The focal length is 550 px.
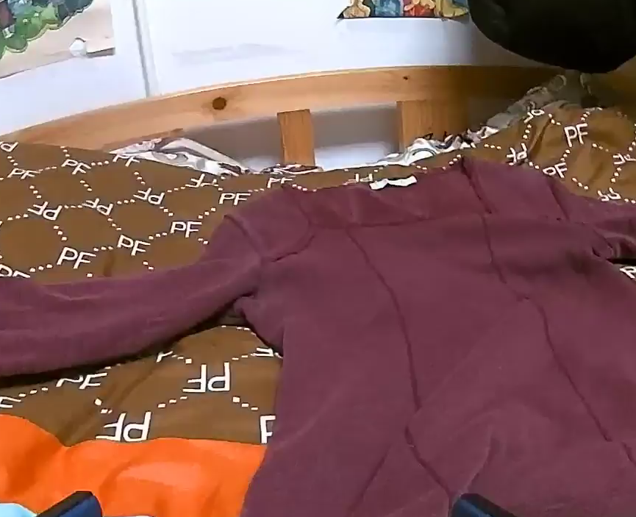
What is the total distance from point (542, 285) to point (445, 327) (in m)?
0.12

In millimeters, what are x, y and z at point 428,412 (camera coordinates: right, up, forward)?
(67, -89, 310)

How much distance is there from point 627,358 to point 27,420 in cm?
42.3

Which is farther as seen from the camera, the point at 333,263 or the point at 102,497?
the point at 333,263

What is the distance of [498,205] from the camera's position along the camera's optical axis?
23.78 inches

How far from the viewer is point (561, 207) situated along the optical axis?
565 mm

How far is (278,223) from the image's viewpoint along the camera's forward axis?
0.58 m

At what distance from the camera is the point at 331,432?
0.31 metres

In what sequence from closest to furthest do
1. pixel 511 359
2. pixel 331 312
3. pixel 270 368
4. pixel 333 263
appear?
pixel 511 359 < pixel 270 368 < pixel 331 312 < pixel 333 263

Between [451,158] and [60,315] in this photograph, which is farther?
[451,158]

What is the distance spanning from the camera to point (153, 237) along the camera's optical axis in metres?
0.59

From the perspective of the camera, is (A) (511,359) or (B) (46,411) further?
(A) (511,359)

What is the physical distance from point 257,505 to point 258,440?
0.07m

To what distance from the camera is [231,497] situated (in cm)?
27.9

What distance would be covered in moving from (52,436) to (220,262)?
254mm

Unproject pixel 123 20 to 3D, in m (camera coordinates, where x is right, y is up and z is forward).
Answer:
(-0.291, 0.388, 0.765)

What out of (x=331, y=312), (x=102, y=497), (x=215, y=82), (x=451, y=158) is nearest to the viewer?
(x=102, y=497)

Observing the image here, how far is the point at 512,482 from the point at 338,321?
21.8cm

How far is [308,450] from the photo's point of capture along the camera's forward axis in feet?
0.98

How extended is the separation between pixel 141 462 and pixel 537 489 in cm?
22.5

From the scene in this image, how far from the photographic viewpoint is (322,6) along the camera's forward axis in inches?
32.73

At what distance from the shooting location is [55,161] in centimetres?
60.7

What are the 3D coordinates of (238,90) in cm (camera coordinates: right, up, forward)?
(-11.3, 25.4, 78.3)
